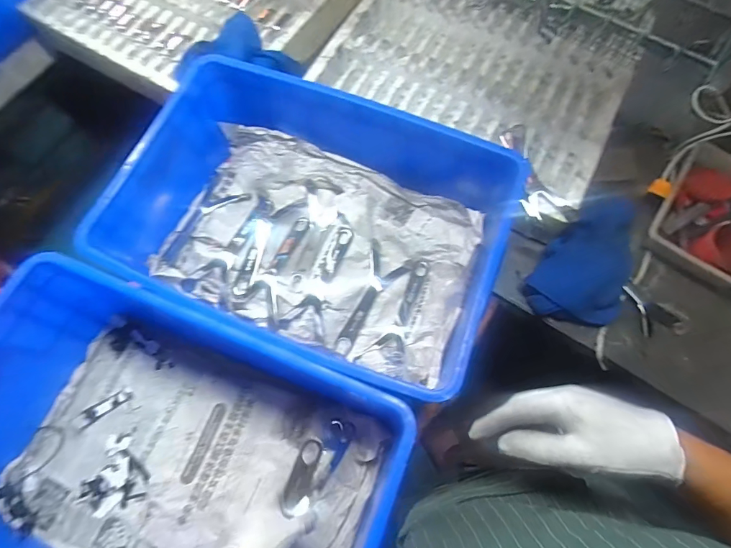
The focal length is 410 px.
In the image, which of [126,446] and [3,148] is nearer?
[126,446]

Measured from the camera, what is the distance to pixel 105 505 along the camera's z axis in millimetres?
577

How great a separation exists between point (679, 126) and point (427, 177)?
0.513 m

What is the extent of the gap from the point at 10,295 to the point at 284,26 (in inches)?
26.83

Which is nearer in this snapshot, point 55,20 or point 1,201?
point 55,20

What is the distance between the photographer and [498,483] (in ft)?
1.262

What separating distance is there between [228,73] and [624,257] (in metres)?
0.708

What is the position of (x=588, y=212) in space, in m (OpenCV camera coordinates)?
(0.379, -0.104, 0.699)

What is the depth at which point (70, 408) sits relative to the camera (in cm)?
62.4

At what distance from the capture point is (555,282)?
656 mm

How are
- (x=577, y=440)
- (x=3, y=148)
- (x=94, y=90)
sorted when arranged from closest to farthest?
(x=577, y=440) → (x=3, y=148) → (x=94, y=90)

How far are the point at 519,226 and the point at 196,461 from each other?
61.5cm

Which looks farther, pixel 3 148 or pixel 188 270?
pixel 3 148

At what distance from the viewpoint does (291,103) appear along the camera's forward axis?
0.664 m

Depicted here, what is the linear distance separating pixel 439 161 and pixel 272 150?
0.278 meters

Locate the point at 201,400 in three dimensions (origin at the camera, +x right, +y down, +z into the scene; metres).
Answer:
(-0.250, 0.194, 0.630)

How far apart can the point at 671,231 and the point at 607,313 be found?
0.625 feet

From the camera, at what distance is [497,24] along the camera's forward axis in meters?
0.793

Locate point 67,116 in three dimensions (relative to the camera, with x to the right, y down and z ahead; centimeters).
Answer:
(-107.4, -56.6, 148.6)

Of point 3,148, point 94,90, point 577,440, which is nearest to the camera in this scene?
point 577,440

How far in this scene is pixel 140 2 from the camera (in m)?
0.886

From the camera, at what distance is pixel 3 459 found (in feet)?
1.890

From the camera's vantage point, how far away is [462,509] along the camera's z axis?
33.5 cm
